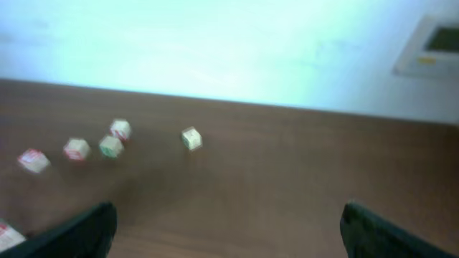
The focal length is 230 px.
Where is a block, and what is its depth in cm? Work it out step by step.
Pixel: (32, 160)
Opposite edges: (25, 152), (42, 169)
Apparent span = √((42 - 25)² + (169 - 152)²) = 24 px
Actual span ≈ 4.7 cm
Depth = focal length · actual span / apparent span = 230 · 4.7 / 24 = 45.0 cm
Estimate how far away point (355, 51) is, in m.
0.536
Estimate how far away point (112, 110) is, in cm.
62.0
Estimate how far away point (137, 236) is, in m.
0.381
